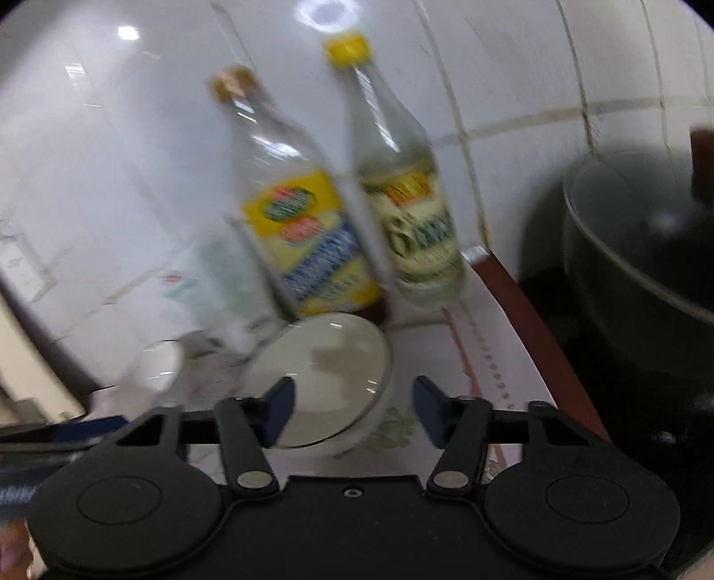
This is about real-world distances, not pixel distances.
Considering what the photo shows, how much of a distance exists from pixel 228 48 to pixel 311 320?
252 millimetres

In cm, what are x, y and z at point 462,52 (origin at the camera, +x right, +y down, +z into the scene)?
(9.8, -22.8, 21.7)

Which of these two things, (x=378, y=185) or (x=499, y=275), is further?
(x=499, y=275)

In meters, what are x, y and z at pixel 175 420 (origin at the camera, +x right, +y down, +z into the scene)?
(-0.047, 0.030, 0.077)

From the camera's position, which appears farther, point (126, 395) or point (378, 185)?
point (126, 395)

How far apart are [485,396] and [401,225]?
147mm

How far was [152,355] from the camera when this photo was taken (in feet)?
1.143

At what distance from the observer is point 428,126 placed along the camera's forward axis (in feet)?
0.862

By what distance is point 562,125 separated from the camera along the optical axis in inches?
9.98

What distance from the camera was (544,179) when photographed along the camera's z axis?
11.50 inches

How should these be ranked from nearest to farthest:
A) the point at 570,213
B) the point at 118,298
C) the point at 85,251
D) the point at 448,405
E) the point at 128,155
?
the point at 448,405 < the point at 570,213 < the point at 128,155 < the point at 85,251 < the point at 118,298

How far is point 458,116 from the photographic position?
25.7cm

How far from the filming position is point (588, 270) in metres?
0.178

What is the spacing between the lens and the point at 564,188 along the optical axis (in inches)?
8.09

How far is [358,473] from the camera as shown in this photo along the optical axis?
21.6cm

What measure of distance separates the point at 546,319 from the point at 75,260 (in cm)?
54.8

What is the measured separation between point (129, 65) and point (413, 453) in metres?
0.412

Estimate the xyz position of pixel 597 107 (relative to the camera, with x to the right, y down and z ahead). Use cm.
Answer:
(26.8, -22.0, 23.5)

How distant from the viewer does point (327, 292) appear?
289 millimetres

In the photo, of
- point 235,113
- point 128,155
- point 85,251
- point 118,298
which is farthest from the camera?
point 118,298

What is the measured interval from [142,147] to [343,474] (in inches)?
13.39

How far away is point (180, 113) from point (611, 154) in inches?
15.79

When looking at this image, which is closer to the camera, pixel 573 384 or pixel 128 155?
pixel 573 384
